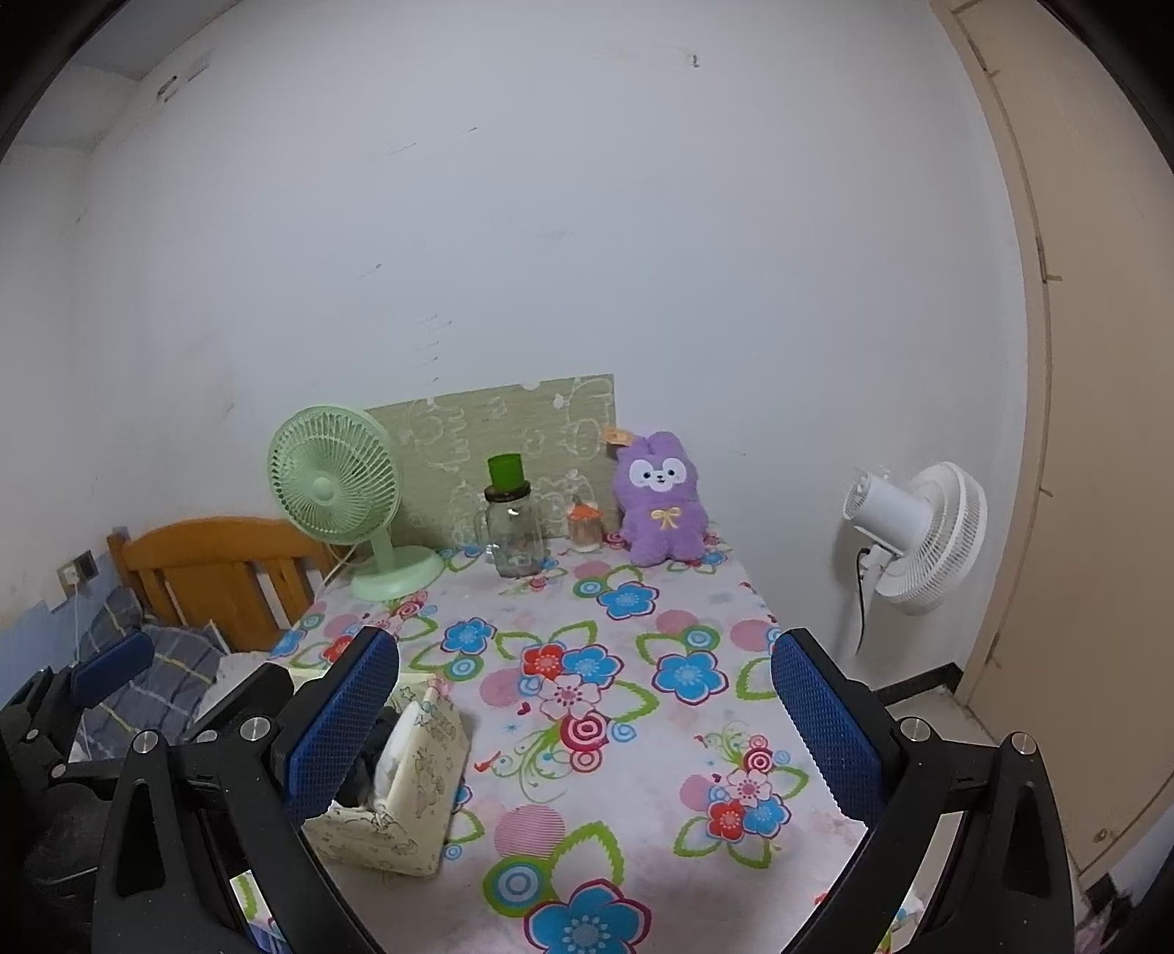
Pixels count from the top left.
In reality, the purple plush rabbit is 12 cm wide.
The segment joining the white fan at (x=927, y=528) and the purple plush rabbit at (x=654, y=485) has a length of 50 cm.
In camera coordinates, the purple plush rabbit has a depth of 70 cm.
